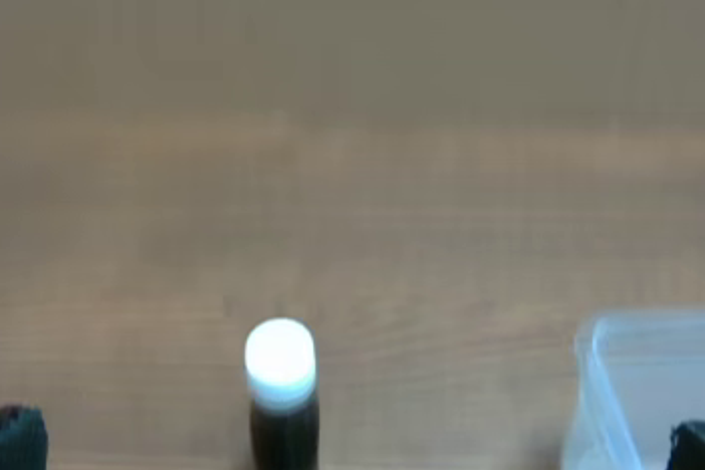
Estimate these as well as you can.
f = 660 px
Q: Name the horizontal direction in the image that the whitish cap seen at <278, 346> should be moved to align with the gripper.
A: right
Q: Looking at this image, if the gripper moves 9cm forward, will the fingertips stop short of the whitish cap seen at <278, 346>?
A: Yes
